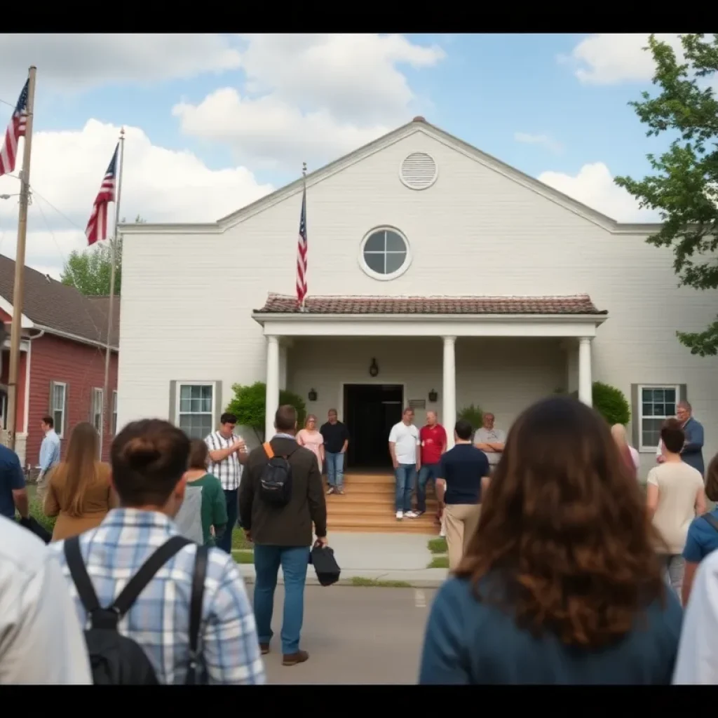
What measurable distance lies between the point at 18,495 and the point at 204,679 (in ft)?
16.1

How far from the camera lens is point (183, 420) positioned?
20547mm

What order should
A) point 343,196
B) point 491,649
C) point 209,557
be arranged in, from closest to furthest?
point 491,649, point 209,557, point 343,196

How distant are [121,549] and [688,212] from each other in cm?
1637

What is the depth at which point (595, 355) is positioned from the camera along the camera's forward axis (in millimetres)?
20156

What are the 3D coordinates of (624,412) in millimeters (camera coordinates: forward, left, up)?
(19516, -5416, -1095)

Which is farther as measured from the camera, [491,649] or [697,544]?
[697,544]

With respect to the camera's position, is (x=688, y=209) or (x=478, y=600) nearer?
(x=478, y=600)

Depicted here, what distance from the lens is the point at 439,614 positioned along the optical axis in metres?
2.30

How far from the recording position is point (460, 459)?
977cm

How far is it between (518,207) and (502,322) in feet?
9.95

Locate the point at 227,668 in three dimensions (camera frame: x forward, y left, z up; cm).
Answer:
(290, 40, -94)

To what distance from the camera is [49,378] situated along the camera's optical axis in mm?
28344

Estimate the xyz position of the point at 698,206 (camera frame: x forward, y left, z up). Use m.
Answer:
(17.17, -6.10, 2.74)

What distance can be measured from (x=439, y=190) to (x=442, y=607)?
61.6 feet

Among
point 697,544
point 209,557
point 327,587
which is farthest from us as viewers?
point 327,587

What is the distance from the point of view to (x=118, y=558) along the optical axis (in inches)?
115

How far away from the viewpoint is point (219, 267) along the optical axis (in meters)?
20.7

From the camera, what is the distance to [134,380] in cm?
2062

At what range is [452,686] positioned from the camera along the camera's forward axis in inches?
89.7

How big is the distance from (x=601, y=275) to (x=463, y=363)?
346 cm

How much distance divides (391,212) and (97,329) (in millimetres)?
16318

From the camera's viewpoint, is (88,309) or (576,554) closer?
(576,554)
